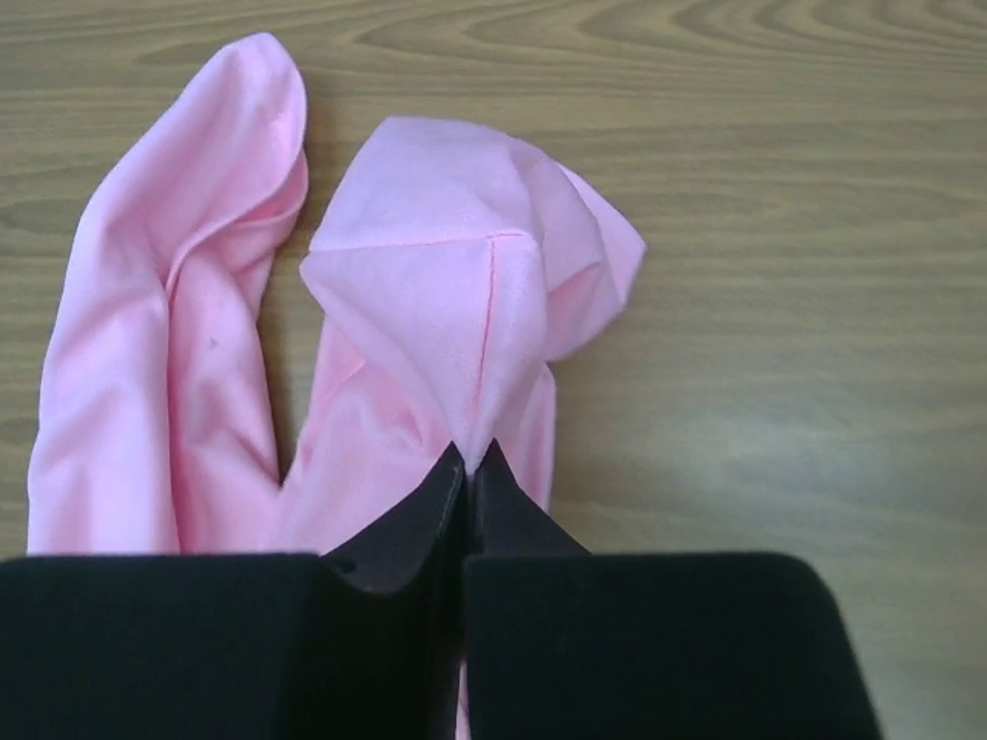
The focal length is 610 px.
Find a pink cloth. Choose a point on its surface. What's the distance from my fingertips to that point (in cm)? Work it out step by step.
Where the fingertips would meet: pixel (472, 453), depth ≈ 14.9 cm
Pink cloth: pixel (468, 262), depth ≈ 13.5 cm
Ahead = object depth − fingertip depth = 13.5 − 14.9 = -1.4 cm
Right of the fingertips ≈ -0.1 cm
Down from the fingertips ≈ -4.4 cm
Straight-line distance = √(ahead² + right² + down²) = √((-1.4)² + (-0.1)² + (-4.4)²) = 4.6 cm
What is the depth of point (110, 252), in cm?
20.4
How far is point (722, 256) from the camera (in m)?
0.219
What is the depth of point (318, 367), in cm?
21.9
